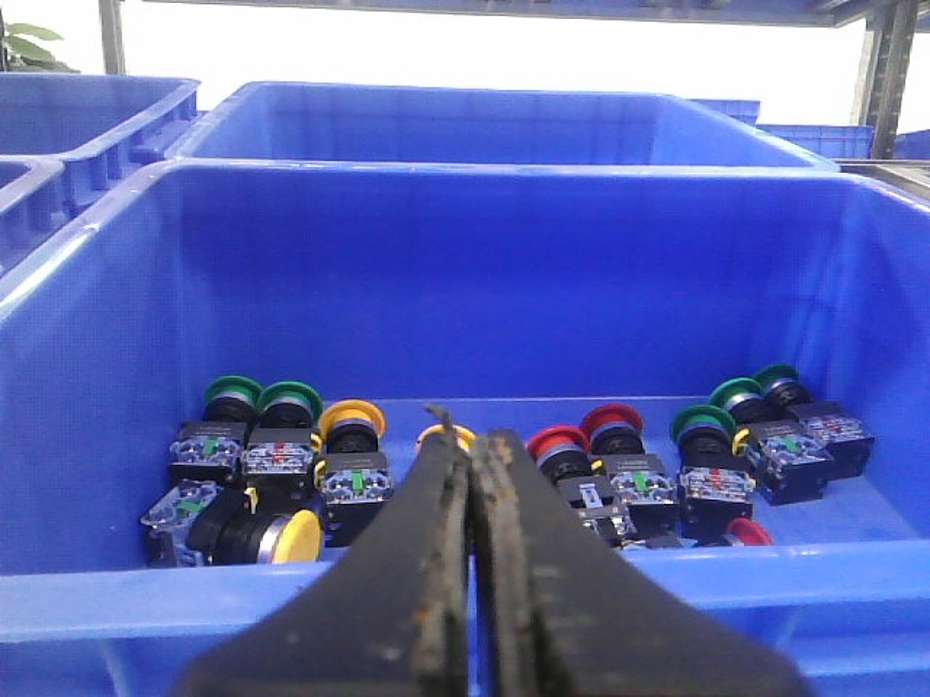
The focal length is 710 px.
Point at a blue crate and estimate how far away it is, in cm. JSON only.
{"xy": [272, 119], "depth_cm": 69.8}
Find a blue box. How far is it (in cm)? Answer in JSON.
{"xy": [66, 116], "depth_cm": 68.2}
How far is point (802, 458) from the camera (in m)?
0.40
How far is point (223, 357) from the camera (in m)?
0.44
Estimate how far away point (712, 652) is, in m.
0.06
